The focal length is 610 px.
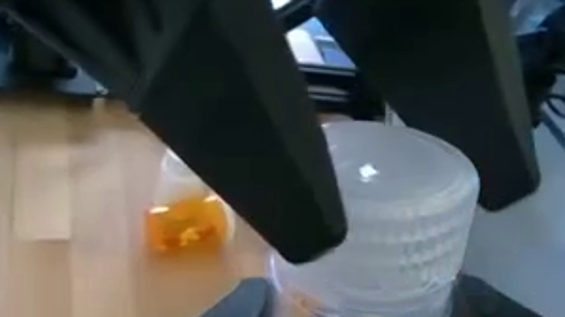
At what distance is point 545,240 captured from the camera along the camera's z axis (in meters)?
2.129

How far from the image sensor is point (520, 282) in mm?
1934

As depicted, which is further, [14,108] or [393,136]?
[14,108]

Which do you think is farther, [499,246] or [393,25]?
[499,246]

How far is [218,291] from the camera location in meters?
0.518

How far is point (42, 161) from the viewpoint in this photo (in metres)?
0.570

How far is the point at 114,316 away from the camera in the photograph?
18.54 inches

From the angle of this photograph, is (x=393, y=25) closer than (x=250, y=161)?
No

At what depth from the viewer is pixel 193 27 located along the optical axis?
9.9cm

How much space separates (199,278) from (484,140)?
418 mm

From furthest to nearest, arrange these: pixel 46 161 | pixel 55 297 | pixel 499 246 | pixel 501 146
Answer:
pixel 499 246, pixel 46 161, pixel 55 297, pixel 501 146

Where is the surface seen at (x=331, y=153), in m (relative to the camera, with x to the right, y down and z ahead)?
(0.009, -0.001, 0.110)

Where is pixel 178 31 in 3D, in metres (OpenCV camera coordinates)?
(-0.017, -0.021, 0.102)

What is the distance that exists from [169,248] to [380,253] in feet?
1.495

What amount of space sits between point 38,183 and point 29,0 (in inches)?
18.65

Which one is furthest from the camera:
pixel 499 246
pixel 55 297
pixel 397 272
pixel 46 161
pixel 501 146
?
pixel 499 246

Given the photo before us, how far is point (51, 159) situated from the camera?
0.575 metres

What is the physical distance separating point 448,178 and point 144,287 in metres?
0.432

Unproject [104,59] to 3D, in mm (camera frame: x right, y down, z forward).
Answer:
(-33, -18, 116)

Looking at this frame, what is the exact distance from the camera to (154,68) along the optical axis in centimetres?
11.0

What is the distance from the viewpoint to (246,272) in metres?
0.541

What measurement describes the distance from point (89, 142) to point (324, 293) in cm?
54.4

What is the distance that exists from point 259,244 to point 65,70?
0.896 feet
